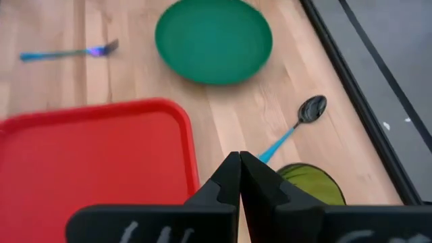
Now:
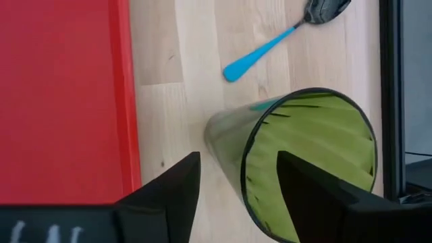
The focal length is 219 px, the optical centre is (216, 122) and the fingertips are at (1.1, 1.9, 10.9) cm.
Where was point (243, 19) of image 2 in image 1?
[259, 129]
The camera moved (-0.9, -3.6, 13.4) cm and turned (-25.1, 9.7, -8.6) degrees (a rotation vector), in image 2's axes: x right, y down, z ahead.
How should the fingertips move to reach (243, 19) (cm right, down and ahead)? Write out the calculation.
In image 1: (259, 129)
Lens distortion: small
Corrected for the turn = (259, 129) rotated by (25.1, -9.7, 8.6) degrees = (229, 33)
Disparity in x = 229 - 243 = -14 px
Pixels from centre = 229 - 216 = 13 px
Depth = (focal length * move right - pixels from centre * move ahead) / disparity = (219 * (-0.9) - 13 * 13.4) / (-14) = (-197.1 - 174.2) / (-14) = -371.3 / (-14) = 26.5 cm
Right of the camera = (x - centre x) * depth / focal length = (243 - 216) * 26.5 / 219 = 3.3 cm
Down from the camera = (y - centre y) * depth / focal length = (19 - 122) * 26.5 / 219 = -12.5 cm
From the fingertips = (right, down, depth) - fingertips = (3.3, -12.5, 26.5) - (1.1, 1.9, 10.9) = (2.2, -14.4, 15.6) cm
Between the fingers? no
